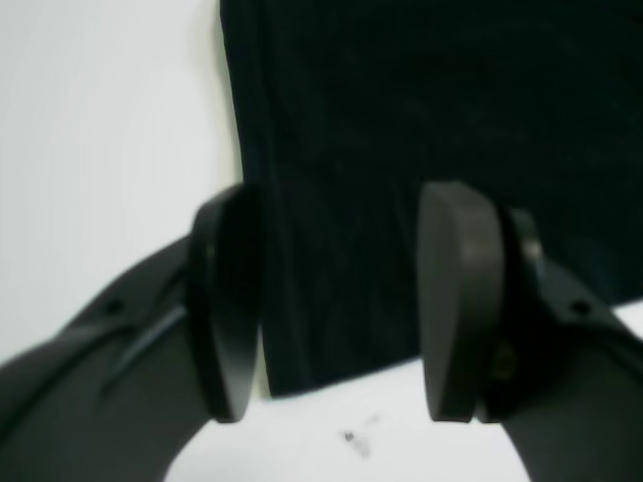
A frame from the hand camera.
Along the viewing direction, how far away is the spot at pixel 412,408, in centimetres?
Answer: 21.5 cm
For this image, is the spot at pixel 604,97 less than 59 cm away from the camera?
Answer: yes
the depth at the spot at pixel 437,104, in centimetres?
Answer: 26.4 cm
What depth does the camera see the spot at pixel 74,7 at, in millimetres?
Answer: 374 mm
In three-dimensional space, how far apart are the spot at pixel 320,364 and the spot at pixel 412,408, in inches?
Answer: 1.7 in
